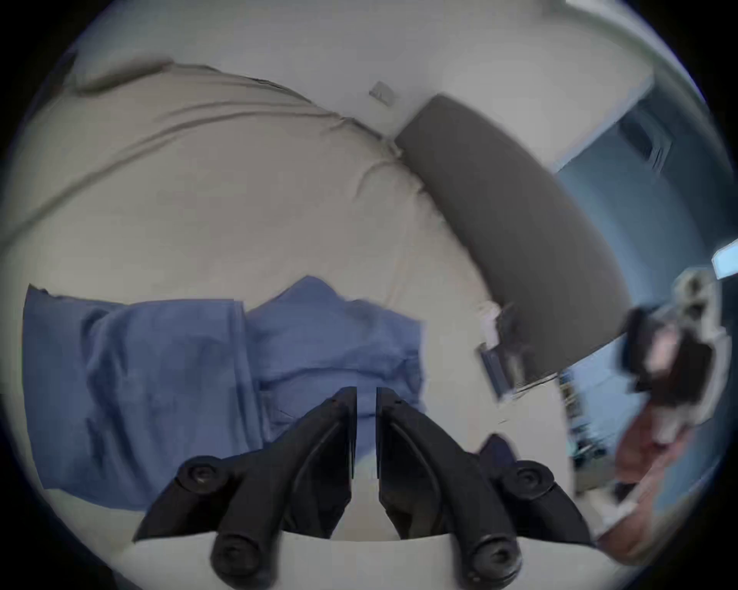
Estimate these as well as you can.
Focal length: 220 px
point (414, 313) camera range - 366 mm
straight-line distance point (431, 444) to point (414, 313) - 313 mm
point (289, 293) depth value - 221 mm
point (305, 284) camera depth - 239 mm
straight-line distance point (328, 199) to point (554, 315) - 750 mm
